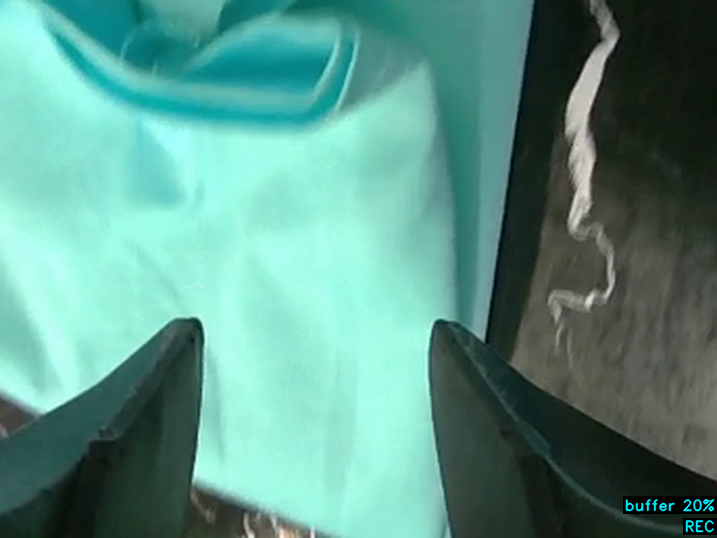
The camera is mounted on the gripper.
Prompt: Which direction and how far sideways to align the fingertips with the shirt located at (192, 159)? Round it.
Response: left by 4cm

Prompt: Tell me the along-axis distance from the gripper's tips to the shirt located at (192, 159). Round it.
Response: approx. 10cm

